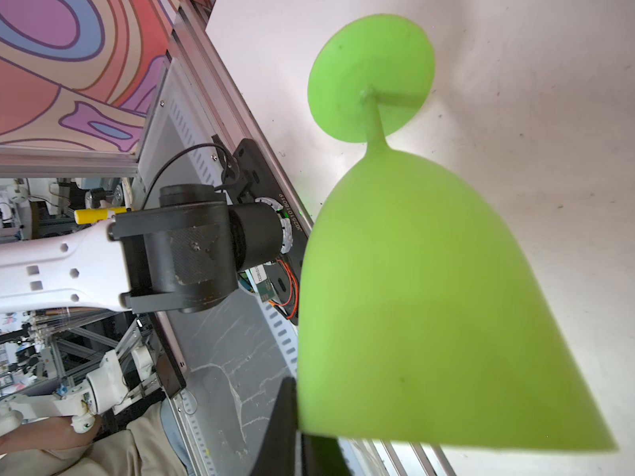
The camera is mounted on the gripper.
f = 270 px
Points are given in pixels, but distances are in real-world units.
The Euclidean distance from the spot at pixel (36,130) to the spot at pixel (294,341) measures 0.473 m.
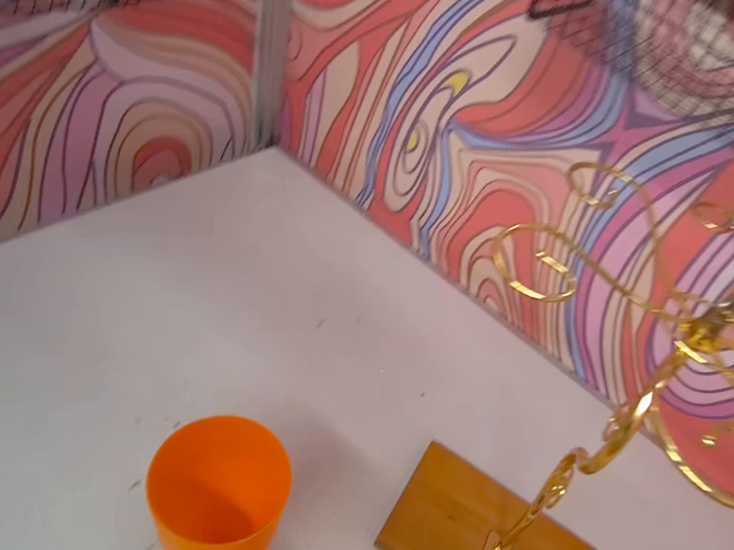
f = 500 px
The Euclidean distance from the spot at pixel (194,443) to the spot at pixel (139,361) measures 0.259 m.
